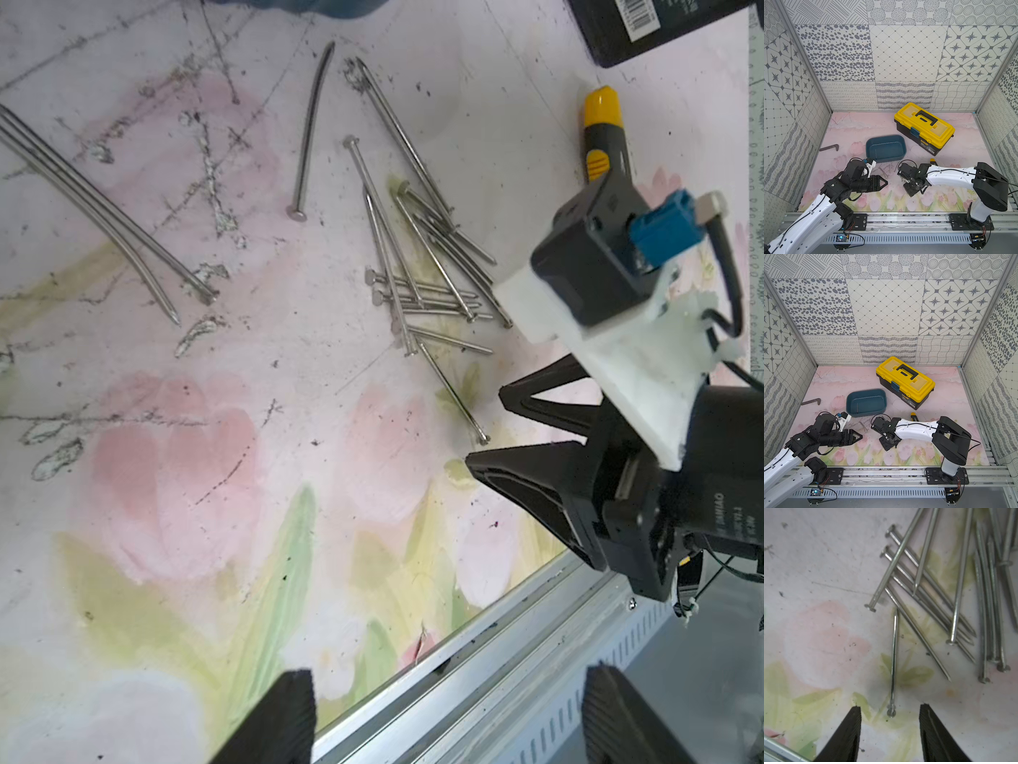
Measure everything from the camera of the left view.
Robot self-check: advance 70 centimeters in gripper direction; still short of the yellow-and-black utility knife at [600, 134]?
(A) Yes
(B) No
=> (B) No
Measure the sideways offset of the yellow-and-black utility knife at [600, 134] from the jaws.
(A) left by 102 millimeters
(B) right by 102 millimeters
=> (B) right by 102 millimeters
